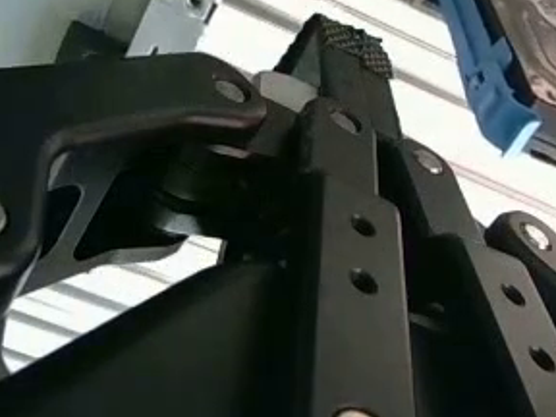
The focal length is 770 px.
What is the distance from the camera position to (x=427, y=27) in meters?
0.38

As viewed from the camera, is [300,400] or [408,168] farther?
[408,168]

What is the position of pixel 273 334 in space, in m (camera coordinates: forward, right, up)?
(0.084, 0.000, -0.013)

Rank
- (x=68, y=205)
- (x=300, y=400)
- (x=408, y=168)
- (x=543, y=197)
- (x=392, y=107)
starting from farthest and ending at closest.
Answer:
(x=543, y=197)
(x=392, y=107)
(x=408, y=168)
(x=68, y=205)
(x=300, y=400)

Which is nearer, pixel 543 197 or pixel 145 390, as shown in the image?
pixel 145 390

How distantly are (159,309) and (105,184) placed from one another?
25 millimetres

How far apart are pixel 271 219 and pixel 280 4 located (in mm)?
287

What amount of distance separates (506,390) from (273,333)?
0.081 ft

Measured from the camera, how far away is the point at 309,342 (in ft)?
0.24

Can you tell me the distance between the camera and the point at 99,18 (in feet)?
0.69

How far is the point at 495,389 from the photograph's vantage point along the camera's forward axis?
8.2 cm

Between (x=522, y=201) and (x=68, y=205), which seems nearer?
(x=68, y=205)

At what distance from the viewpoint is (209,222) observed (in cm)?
11.2

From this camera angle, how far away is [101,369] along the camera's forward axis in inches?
2.77

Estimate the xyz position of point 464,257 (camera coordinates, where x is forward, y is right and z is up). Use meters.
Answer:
(0.099, 0.024, -0.006)

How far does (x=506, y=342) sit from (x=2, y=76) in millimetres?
66

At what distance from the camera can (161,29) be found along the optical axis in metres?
0.20

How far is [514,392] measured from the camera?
0.08m

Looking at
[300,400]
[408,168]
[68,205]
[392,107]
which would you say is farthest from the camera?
[392,107]

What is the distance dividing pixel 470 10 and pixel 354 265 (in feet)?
0.73

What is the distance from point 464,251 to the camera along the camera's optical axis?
0.328ft

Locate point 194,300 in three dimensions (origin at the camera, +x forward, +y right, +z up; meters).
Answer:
(0.084, -0.009, -0.010)
